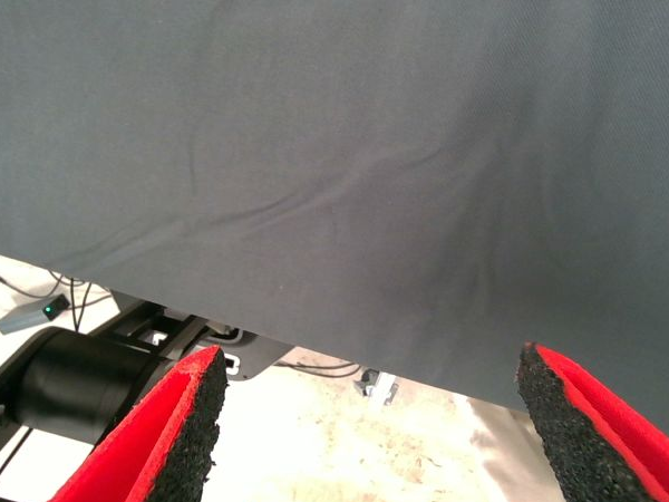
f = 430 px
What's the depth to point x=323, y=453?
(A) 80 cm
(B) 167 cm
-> (B) 167 cm
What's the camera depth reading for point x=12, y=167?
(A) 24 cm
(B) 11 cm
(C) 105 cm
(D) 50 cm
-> (A) 24 cm
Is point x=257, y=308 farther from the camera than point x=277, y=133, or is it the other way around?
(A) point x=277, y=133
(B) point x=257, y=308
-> (B) point x=257, y=308
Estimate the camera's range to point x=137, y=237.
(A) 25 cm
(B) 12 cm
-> (A) 25 cm
